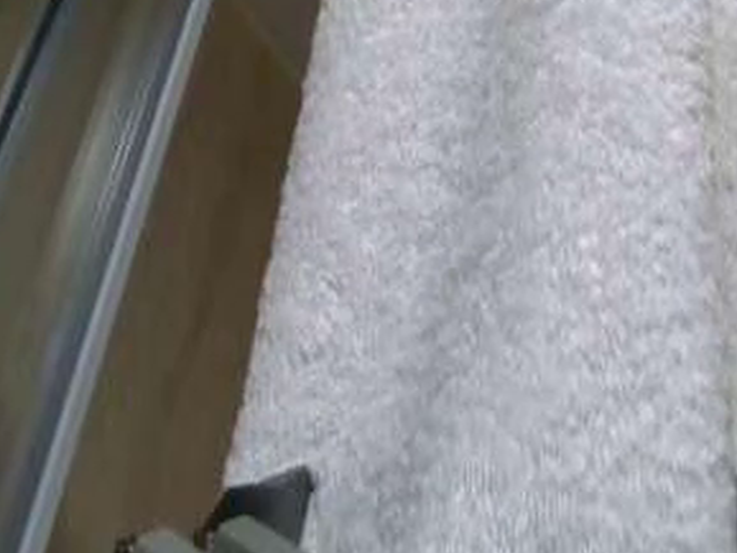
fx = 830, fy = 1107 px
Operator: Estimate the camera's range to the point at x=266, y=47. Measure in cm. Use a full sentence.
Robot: The distance between the lens and the point at x=266, y=47 is 109.0 centimetres.
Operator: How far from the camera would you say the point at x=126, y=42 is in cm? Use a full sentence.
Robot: The distance from the camera to the point at x=126, y=42 is 40.8 centimetres.
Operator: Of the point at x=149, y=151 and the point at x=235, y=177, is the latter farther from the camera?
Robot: Yes.
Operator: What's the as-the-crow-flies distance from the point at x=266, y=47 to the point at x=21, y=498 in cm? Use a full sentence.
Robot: As the crow flies, the point at x=266, y=47 to the point at x=21, y=498 is 81.4 centimetres.
